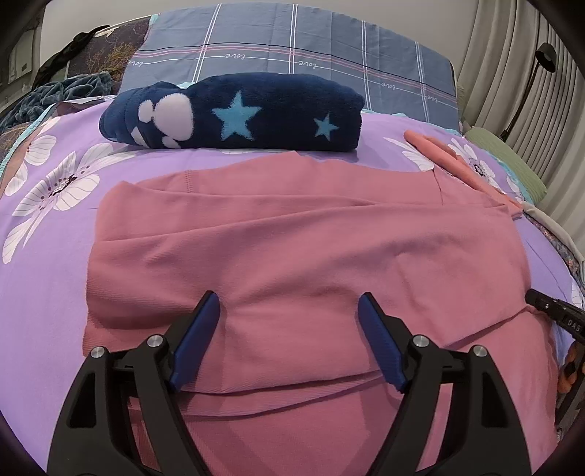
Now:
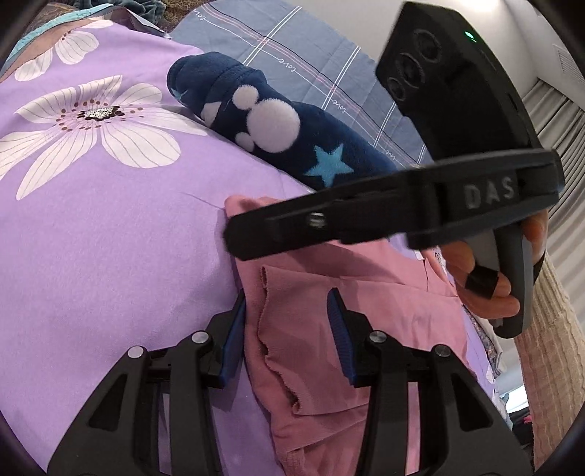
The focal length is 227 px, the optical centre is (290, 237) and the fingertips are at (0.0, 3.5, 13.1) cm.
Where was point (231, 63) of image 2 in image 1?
[131, 93]
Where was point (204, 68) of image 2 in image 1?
[115, 110]
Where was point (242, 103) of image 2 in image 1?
[145, 117]
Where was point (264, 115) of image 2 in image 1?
[163, 114]
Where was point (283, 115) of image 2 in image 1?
[174, 103]
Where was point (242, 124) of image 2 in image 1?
[158, 131]
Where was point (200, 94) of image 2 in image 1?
[123, 130]
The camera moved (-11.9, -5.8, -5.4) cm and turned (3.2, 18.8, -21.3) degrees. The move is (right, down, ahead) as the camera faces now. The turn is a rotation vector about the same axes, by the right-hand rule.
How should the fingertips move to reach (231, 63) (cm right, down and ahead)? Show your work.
Same point in image 1: (131, 93)
Lens distortion: too large to triangulate
Depth by eye ~ 20.2 cm
Right of the camera ~ -7.0 cm
Down from the camera ~ -20.7 cm
Offset = (right, down, depth) - fingertips = (-7.0, -20.7, 20.2) - (0.0, 3.5, 13.1) = (-7.0, -24.2, 7.1) cm
Between the fingers? no
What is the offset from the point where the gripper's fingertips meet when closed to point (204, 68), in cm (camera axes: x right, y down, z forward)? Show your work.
Same point in image 1: (115, 110)
Lens distortion: too large to triangulate
Depth by eye ~ 19.3 cm
Right of the camera ~ -10.0 cm
Down from the camera ~ -19.6 cm
Offset = (right, down, depth) - fingertips = (-10.0, -19.6, 19.3) - (0.0, 3.5, 13.1) = (-10.0, -23.1, 6.2) cm
Between the fingers? no
